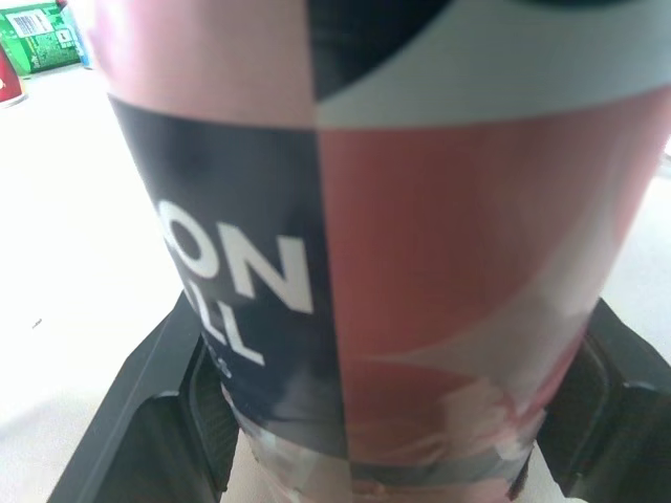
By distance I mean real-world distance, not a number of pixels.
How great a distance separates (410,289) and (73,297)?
0.143 metres

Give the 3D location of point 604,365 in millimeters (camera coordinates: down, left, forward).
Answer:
(17, -39, 60)

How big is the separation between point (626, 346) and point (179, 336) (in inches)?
2.69

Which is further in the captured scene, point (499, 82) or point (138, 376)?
point (138, 376)

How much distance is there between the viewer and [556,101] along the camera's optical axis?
4.0 cm

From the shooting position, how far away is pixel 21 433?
103mm

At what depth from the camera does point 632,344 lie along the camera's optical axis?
62 millimetres

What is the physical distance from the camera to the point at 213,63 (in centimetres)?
3.9

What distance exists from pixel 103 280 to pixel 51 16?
1.531 ft

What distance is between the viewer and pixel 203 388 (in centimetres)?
6.2

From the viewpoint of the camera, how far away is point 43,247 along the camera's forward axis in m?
0.176

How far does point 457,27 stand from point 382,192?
0.63 inches

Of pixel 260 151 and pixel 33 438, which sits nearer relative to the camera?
pixel 260 151

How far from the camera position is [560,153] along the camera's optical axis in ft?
0.140

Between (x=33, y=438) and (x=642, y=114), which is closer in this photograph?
(x=642, y=114)

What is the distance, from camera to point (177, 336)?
0.214 ft

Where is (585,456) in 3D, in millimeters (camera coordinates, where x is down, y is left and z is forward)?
(31, -38, 62)

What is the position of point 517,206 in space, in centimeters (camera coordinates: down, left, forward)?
(-0.4, -1.9, 4.4)

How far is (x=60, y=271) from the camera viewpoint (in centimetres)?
16.0

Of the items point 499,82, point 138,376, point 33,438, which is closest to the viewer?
point 499,82

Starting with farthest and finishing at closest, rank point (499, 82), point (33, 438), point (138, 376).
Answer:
point (33, 438) → point (138, 376) → point (499, 82)

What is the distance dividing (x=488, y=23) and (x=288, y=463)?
2.45 inches

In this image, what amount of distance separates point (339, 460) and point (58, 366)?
0.338ft
